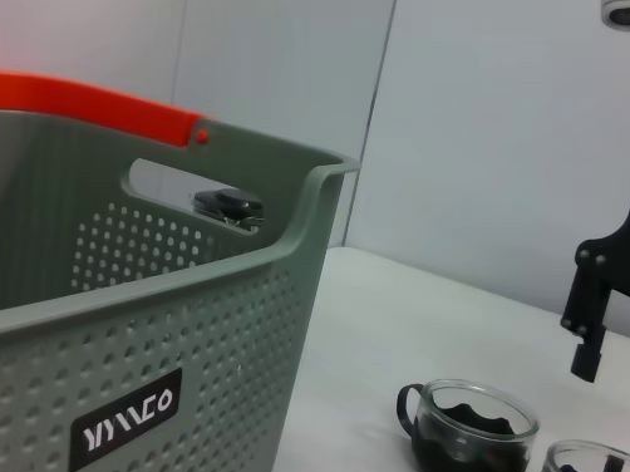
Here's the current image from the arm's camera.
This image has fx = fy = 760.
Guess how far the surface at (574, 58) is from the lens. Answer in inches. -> about 34.3 in
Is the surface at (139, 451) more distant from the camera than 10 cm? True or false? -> true
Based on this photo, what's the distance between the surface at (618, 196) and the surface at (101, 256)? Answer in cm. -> about 60.6 cm
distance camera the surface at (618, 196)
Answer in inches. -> about 34.5 in
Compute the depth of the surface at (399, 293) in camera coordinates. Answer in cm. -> about 86.6 cm
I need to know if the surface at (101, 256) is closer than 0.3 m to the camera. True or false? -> false
